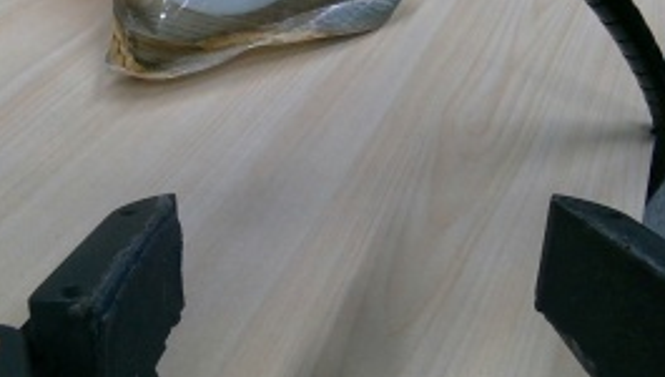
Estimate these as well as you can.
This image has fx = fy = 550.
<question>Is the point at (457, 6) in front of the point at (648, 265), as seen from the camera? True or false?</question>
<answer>False.</answer>
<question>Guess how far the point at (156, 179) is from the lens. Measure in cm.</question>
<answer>18.2</answer>
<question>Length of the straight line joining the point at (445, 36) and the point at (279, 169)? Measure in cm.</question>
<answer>11.5</answer>
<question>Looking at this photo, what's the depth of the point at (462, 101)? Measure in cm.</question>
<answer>23.2</answer>
